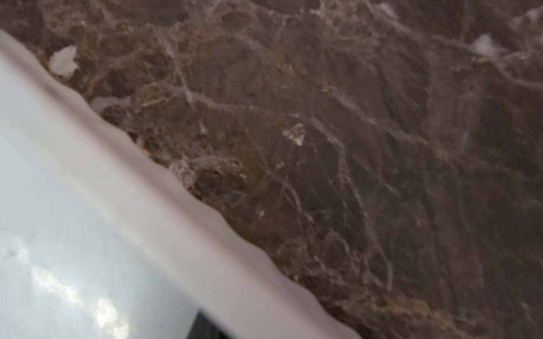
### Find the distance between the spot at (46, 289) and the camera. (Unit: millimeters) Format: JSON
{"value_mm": 95}

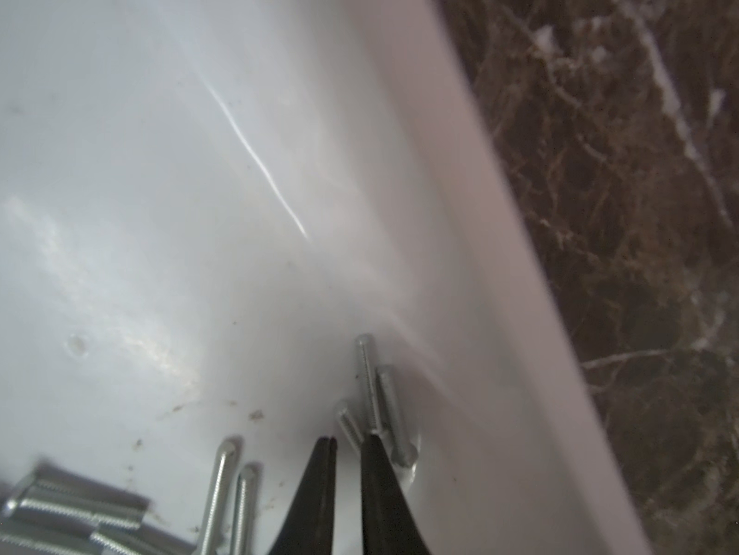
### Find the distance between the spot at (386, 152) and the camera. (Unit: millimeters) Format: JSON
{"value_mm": 89}

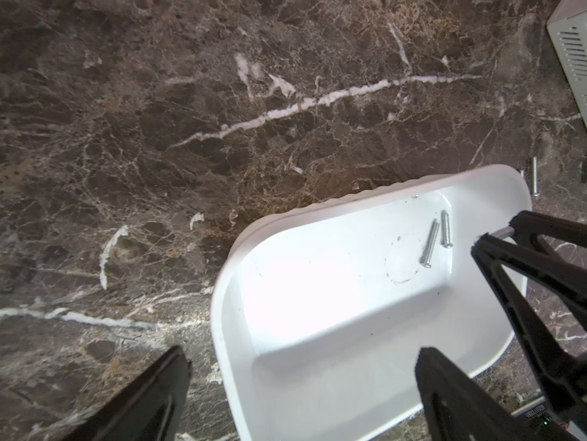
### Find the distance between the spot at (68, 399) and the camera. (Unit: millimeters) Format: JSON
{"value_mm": 172}

